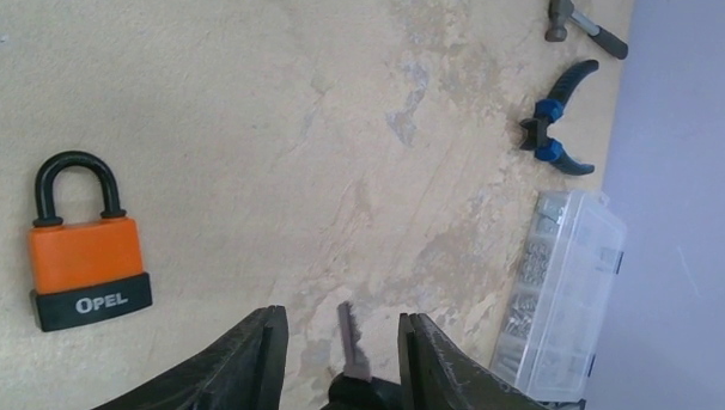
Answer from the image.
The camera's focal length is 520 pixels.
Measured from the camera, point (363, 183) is 34.5 cm away.
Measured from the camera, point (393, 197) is 36.6 cm away.
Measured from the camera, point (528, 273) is 49.1 cm away.
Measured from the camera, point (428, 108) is 38.0 cm away.
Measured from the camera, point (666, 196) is 59.5 cm away.
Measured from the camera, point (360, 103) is 33.5 cm away.
